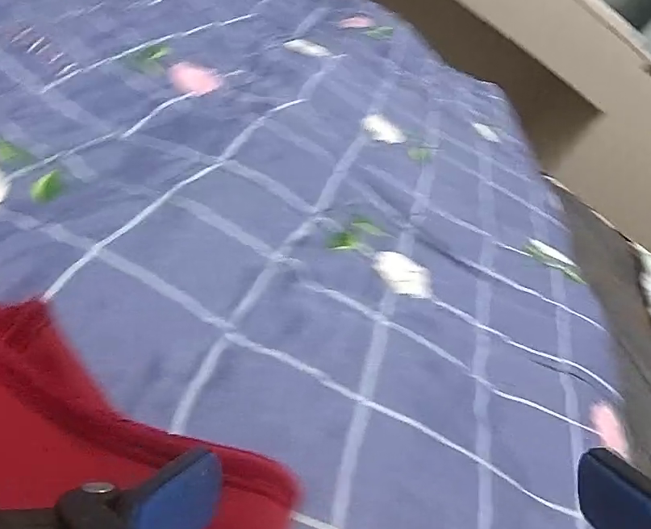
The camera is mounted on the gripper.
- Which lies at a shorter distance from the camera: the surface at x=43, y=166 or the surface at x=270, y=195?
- the surface at x=43, y=166
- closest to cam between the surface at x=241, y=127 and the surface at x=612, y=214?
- the surface at x=241, y=127
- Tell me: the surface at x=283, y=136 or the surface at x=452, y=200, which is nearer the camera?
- the surface at x=283, y=136
